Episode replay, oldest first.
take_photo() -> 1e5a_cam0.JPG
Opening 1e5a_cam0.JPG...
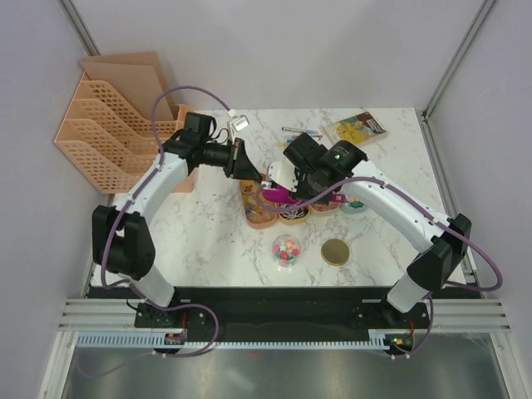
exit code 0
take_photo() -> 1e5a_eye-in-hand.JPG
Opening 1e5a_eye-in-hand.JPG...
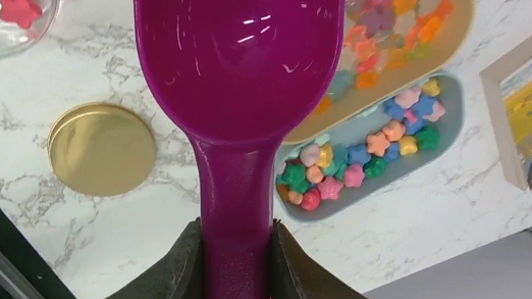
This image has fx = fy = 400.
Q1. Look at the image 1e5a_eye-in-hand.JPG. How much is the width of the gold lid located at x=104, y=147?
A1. 81 mm

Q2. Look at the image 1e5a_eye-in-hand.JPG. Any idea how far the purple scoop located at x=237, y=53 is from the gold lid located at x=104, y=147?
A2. 237 mm

